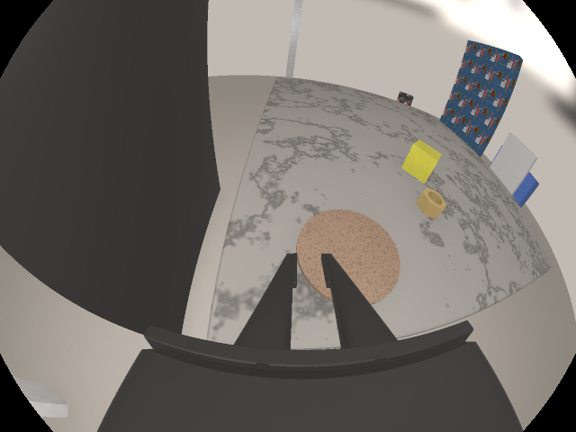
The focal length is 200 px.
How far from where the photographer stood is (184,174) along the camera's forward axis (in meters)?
0.585

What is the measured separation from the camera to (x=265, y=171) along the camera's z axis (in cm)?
20.1

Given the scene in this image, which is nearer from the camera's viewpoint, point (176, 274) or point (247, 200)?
point (247, 200)

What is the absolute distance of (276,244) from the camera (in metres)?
0.145

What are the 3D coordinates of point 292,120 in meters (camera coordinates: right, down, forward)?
(0.008, -0.160, 0.305)

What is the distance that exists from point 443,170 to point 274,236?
329mm

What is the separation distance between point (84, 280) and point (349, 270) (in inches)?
15.09

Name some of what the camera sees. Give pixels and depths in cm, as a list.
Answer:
- block (421, 160): 21.7 cm
- coaster (351, 250): 14.3 cm
- nut (429, 205): 17.6 cm

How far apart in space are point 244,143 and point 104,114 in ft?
4.119

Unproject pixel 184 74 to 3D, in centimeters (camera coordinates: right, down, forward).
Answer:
(-30.8, -42.4, 43.0)

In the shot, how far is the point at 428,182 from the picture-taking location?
0.235 meters

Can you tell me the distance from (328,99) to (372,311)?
0.500 metres

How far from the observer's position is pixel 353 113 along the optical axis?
14.92 inches

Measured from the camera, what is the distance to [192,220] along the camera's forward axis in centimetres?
68.5

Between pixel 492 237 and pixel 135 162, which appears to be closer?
pixel 492 237

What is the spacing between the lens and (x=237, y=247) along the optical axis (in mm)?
140

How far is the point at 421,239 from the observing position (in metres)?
0.162

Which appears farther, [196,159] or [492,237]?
[196,159]
